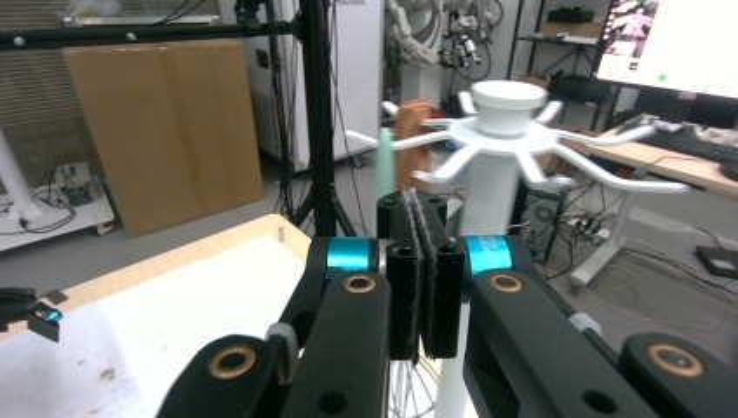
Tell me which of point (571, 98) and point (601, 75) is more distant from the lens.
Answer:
Point (571, 98).
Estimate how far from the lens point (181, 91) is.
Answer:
1.78 m.
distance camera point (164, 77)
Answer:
1.72 m.
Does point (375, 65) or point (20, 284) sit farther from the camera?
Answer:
Point (375, 65).
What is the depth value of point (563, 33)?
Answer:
2.65 m.
